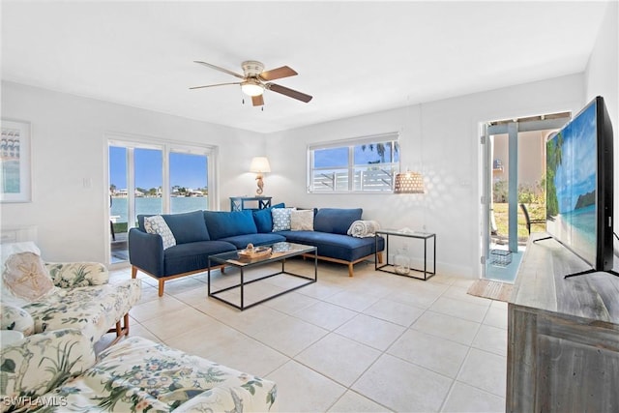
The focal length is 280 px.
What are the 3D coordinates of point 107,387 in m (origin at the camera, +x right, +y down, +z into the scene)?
(-0.74, 0.67, 1.05)

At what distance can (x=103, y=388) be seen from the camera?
41.2 inches

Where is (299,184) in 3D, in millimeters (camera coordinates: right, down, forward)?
(-205, -449, 5723)

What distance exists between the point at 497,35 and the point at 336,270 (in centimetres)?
319

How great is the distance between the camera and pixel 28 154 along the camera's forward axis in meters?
3.41

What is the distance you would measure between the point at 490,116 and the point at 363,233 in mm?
2224

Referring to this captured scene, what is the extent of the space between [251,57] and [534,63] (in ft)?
9.10

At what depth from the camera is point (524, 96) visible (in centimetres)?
334

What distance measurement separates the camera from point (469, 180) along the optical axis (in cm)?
373

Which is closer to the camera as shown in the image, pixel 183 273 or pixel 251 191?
pixel 183 273

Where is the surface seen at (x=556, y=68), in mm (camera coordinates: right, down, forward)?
(2553, -1429, 2932)

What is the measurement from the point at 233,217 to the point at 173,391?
3.66m

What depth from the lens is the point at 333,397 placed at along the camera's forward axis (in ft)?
5.26

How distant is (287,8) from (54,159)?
11.7 ft

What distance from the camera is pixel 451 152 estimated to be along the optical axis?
3.88 m

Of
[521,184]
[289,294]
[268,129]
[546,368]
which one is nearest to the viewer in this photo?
[546,368]

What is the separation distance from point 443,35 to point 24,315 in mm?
3322

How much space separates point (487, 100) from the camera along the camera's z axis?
11.7 feet

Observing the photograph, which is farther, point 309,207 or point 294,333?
point 309,207

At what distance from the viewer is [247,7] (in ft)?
6.40

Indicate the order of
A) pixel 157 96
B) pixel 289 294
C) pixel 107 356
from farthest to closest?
pixel 157 96
pixel 289 294
pixel 107 356

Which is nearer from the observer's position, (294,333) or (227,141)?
(294,333)

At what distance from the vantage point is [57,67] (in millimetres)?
2908
